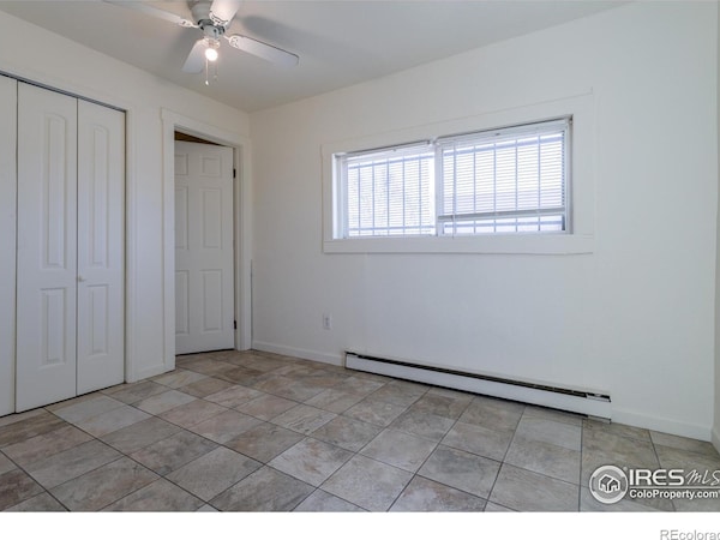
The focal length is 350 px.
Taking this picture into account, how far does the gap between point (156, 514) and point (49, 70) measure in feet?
9.45

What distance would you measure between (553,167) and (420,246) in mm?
1086

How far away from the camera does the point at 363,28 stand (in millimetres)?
2376

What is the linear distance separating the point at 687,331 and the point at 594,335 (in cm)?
45

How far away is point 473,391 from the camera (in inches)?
104

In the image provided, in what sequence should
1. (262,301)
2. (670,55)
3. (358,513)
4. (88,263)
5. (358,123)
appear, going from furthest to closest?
(262,301)
(358,123)
(88,263)
(670,55)
(358,513)

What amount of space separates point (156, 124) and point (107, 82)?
1.39 feet

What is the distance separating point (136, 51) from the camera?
260 centimetres

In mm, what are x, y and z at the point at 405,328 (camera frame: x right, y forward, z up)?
(382, 2999, -498)

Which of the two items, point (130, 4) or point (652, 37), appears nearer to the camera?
point (130, 4)

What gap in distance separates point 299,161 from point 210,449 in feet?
8.68

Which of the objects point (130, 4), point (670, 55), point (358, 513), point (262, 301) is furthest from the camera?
point (262, 301)

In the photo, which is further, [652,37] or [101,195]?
[101,195]

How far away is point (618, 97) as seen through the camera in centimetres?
221

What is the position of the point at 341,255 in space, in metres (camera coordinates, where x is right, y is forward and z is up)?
(-0.18, 3.30, 0.14)

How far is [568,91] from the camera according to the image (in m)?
2.35

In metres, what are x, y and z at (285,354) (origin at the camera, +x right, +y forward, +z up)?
(-0.79, 3.65, -0.89)

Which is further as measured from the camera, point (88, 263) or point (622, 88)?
point (88, 263)

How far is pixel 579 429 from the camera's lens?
2127 millimetres

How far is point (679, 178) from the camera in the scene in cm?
206

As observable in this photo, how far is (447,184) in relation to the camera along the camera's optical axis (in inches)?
112

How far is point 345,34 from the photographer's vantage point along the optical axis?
244 cm

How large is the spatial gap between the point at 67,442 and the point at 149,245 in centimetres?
157
